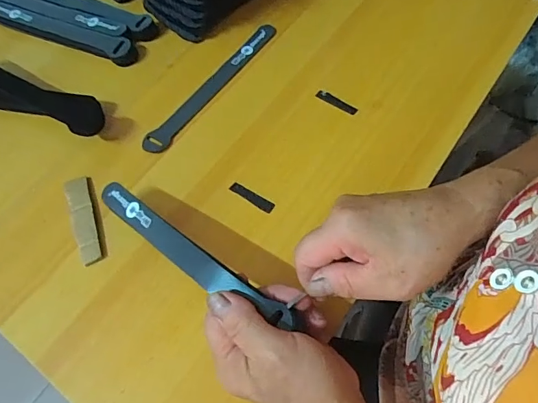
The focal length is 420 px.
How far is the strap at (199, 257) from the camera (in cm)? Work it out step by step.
Edges: (102, 193), (291, 330)
Real span ≈ 17.0 cm
Span in pixels = sqrt((291 - 102)^2 + (330 - 193)^2) = 233 px
Depth = focal length * real span / span in pixels = 420 * 17.0 / 233 = 30.6 cm
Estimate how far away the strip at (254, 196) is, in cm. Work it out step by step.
Edges: (230, 186), (273, 209)
Real span ≈ 4.3 cm
Span in pixels = sqrt((273 - 230)^2 + (209 - 186)^2) = 49 px
Depth = focal length * real span / span in pixels = 420 * 4.3 / 49 = 36.9 cm
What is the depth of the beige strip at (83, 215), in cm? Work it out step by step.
Edges: (75, 178), (93, 263)
Real span ≈ 7.6 cm
Span in pixels = sqrt((93 - 75)^2 + (263 - 178)^2) = 87 px
Depth = focal length * real span / span in pixels = 420 * 7.6 / 87 = 36.7 cm
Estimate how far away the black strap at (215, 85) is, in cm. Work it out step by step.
Edges: (147, 152), (275, 29)
Real span ≈ 18.1 cm
Span in pixels = sqrt((275 - 147)^2 + (152 - 29)^2) = 178 px
Depth = focal length * real span / span in pixels = 420 * 18.1 / 178 = 42.7 cm
